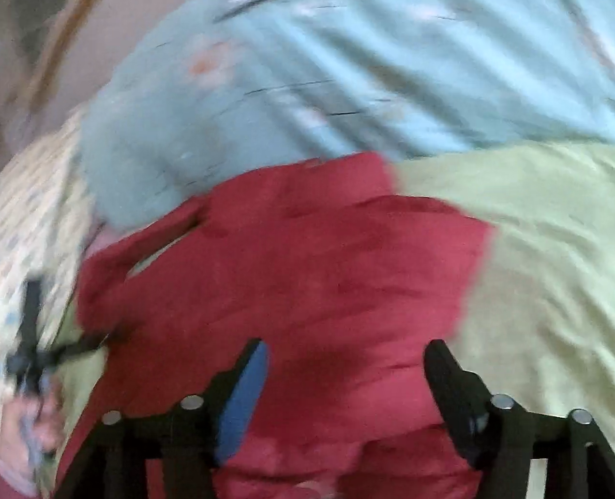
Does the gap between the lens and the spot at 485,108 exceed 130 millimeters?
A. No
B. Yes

B

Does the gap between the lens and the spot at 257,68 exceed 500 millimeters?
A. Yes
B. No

B

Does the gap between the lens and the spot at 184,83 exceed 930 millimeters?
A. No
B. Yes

A

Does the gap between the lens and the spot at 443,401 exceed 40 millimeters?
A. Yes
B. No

A

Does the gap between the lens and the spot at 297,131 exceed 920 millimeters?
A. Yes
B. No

B

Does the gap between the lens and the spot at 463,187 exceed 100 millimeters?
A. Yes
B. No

A

